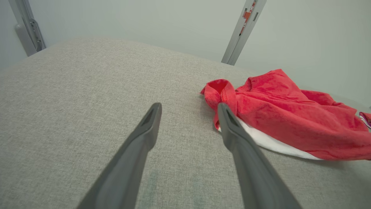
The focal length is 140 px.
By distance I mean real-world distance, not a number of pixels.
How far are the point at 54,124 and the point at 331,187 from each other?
37.8 centimetres

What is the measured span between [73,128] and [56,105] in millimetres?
51

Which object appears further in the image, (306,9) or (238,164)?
(306,9)

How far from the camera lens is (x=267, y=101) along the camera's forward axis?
0.224 metres

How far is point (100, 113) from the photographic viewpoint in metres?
0.191

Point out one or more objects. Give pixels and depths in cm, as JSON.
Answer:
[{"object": "garment", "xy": [284, 115], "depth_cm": 18.7}]

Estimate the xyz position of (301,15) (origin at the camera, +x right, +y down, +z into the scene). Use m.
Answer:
(0.492, -0.355, 0.571)

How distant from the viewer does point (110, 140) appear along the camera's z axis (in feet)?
0.551

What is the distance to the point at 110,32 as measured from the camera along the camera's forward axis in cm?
68.1

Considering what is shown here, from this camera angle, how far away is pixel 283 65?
71.8 centimetres

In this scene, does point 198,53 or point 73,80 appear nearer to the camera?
point 73,80

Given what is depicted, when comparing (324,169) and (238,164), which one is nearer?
(238,164)

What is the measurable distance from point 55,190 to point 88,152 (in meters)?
0.043

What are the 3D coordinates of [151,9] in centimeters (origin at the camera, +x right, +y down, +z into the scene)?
(-14.3, -39.3, 60.8)

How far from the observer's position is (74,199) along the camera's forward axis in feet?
0.410

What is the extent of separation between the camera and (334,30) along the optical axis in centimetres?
59.1

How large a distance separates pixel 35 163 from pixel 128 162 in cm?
15.0

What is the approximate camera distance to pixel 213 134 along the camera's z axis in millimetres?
203
